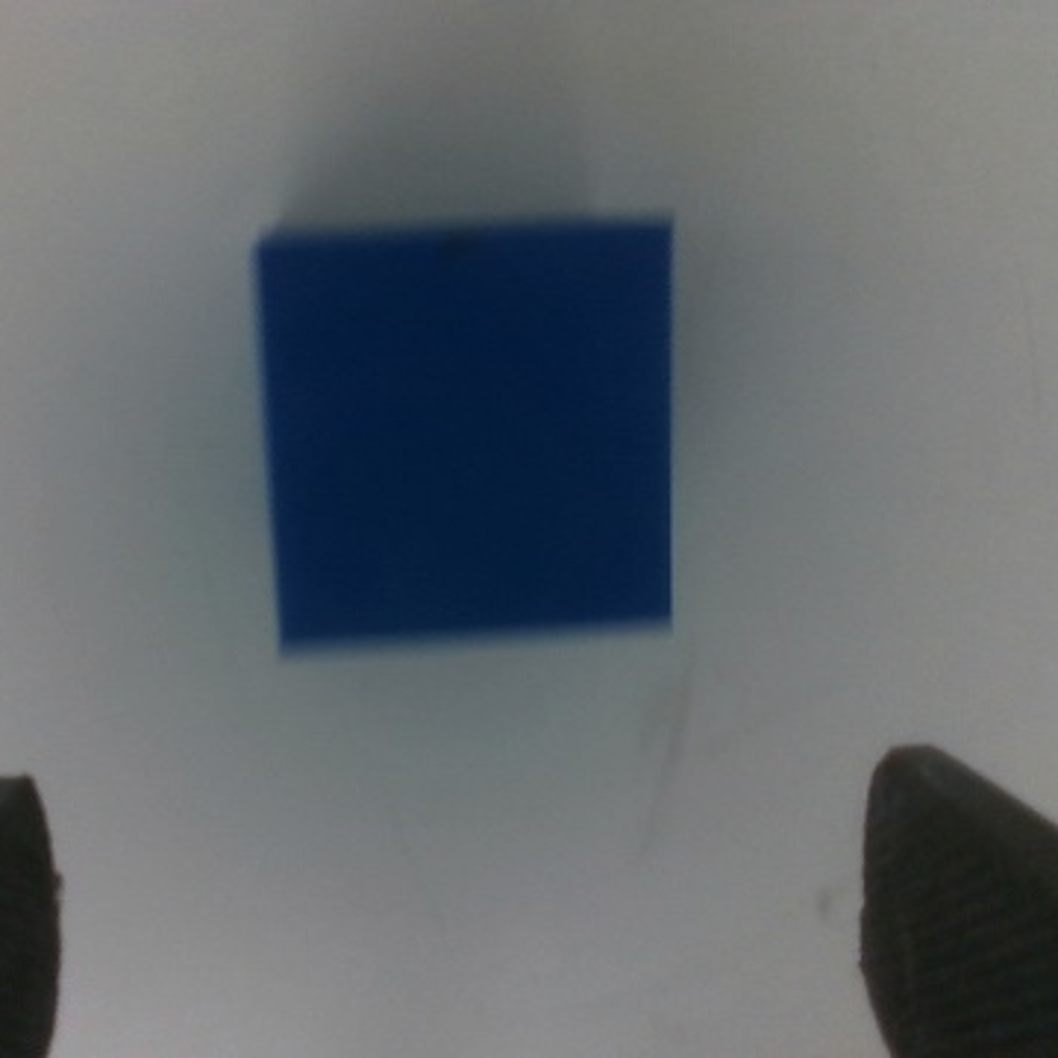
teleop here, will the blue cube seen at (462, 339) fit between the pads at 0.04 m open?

no

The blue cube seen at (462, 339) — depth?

16.1 cm

